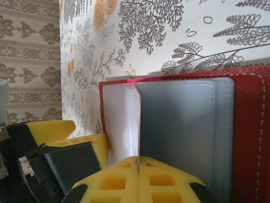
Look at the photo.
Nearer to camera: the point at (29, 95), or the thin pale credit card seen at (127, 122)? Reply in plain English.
From the camera's viewpoint, the closer of the point at (29, 95) and the thin pale credit card seen at (127, 122) is the thin pale credit card seen at (127, 122).
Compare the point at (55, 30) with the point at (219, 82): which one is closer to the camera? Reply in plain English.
Of the two, the point at (55, 30) and the point at (219, 82), the one nearest the camera is the point at (219, 82).
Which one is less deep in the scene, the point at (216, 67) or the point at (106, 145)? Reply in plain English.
Between the point at (216, 67) and the point at (106, 145), the one that comes first in depth is the point at (216, 67).
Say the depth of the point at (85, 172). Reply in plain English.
In this image, the depth of the point at (85, 172) is roughly 0.139 m.
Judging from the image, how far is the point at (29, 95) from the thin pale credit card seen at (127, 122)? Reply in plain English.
The estimated distance from the thin pale credit card seen at (127, 122) to the point at (29, 95) is 0.519 m.
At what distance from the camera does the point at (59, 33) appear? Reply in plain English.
The estimated depth of the point at (59, 33) from the camera is 0.563 m.
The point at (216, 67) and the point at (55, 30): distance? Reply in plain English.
The segment joining the point at (216, 67) and the point at (55, 30) has a length of 0.615 m.
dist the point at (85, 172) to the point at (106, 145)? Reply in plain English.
Measured in 3D, the distance from the point at (85, 172) to the point at (106, 145) is 0.039 m.
